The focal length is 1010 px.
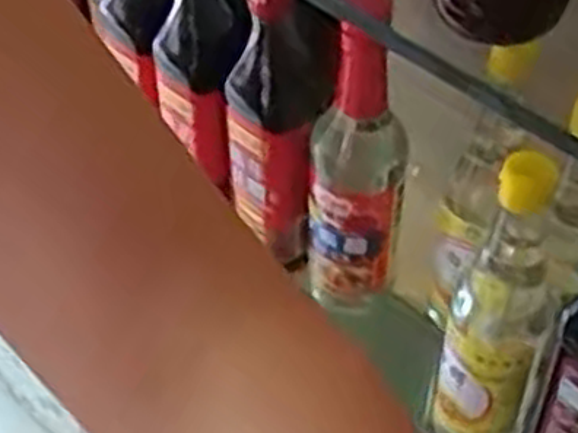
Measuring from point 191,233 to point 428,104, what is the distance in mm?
669

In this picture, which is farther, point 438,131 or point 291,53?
point 438,131

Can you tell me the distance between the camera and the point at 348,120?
651mm

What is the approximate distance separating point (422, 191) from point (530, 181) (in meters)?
0.455

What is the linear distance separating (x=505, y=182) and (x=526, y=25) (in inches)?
3.82

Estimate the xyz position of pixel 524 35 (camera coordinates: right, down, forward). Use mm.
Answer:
(108, -83, 464)

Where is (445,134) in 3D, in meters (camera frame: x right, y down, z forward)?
(0.144, -0.075, 0.927)

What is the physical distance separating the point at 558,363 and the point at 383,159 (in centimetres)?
17.7

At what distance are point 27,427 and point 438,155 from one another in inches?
39.86

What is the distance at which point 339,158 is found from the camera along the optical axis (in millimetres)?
651

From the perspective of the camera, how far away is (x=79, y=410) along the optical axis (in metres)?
0.290

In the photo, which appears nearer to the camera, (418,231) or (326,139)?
(326,139)

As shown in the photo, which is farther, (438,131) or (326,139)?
(438,131)

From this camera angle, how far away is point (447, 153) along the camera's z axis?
937 millimetres

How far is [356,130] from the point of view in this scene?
0.658 m

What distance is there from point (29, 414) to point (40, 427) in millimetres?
28

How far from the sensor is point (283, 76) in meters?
0.709

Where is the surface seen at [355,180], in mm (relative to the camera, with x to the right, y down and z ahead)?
(43, -24, 656)

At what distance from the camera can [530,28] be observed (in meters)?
0.463

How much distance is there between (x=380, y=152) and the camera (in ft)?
2.145

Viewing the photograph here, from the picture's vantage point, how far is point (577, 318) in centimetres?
52.4
